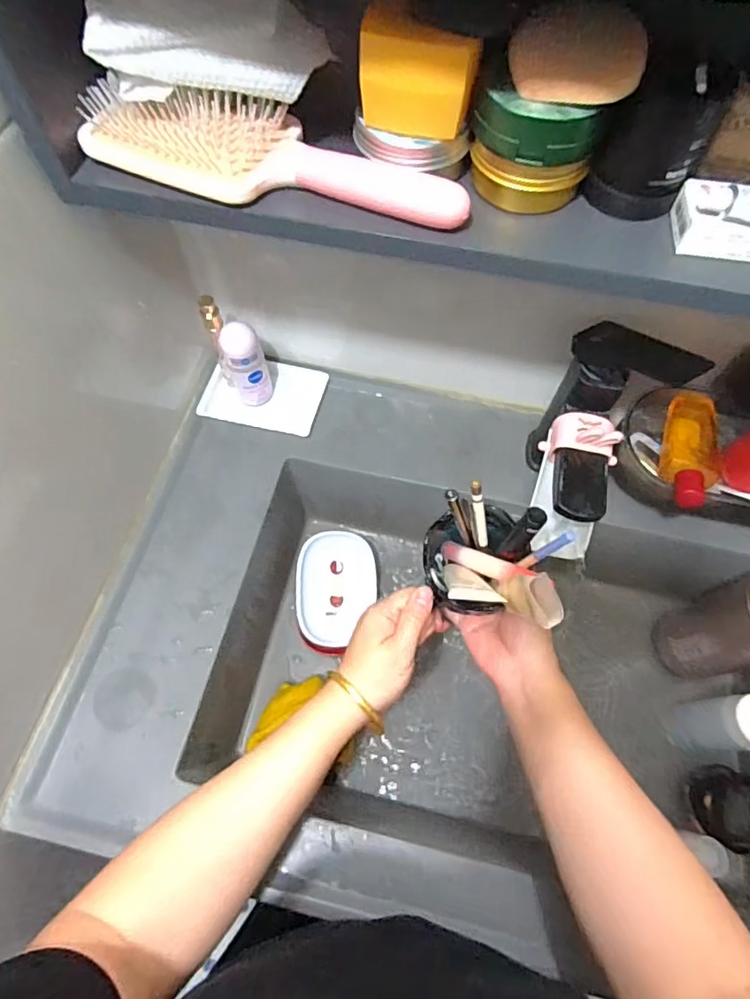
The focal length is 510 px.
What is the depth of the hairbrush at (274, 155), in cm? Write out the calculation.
Edges: (76, 136), (465, 188)
Real size across the line of sight ≈ 22.7 cm
Size in pixels = sqrt((465 - 76)^2 + (188 - 136)^2) = 392 px
Distance = focal length * real size / size in pixels = 510 * 22.7 / 392 = 29.5 cm
